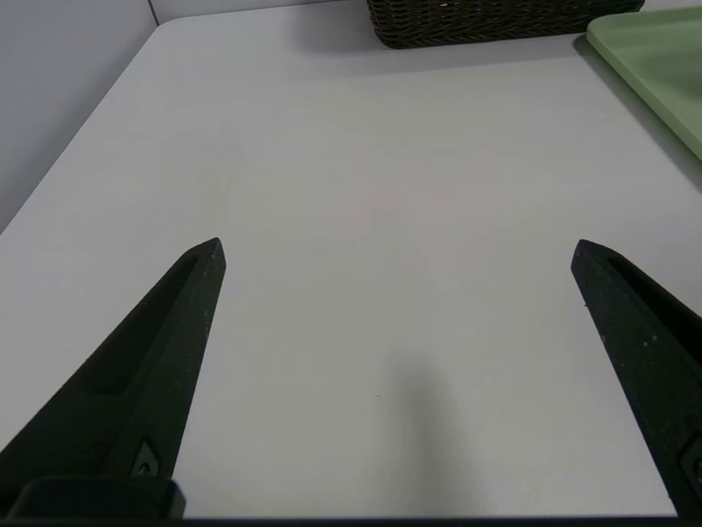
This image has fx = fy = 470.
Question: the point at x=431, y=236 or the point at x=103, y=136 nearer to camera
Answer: point at x=431, y=236

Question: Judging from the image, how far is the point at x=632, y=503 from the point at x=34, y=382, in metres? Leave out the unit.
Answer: 0.245

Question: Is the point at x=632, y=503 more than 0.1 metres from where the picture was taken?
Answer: Yes

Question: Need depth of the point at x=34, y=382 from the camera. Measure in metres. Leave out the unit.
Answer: 0.213

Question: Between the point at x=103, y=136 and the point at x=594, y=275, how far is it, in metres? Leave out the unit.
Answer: 0.377

